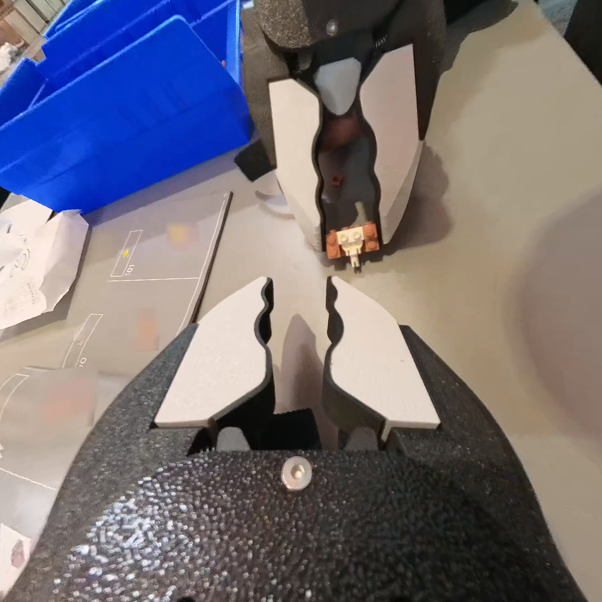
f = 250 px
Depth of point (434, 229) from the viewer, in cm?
The depth is 16.2 centimetres.
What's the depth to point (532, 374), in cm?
About 11.8 centimetres.
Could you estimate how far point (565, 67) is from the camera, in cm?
The camera is 17.5 centimetres from point (565, 67).
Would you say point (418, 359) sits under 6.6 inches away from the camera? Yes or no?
yes
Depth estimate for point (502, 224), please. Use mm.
That's 149 millimetres.
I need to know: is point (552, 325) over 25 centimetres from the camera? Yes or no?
no
